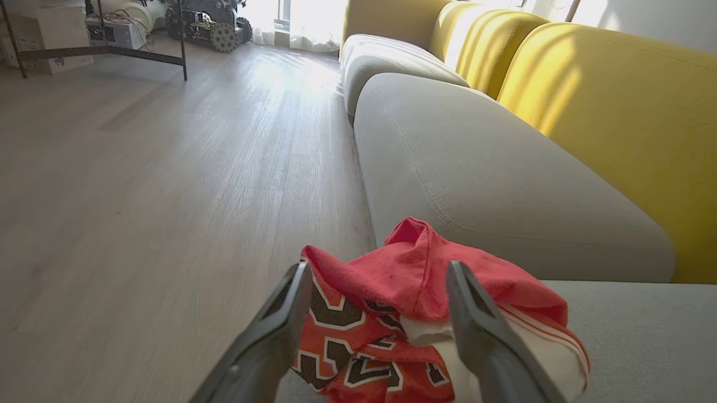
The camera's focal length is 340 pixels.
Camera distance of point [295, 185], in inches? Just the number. 49.6
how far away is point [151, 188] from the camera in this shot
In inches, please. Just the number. 43.5
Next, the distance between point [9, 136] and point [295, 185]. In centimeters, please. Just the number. 104.0
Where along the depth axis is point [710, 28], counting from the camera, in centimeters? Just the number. 97.0
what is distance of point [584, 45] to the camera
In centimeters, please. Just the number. 107.6
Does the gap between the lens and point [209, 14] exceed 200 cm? yep
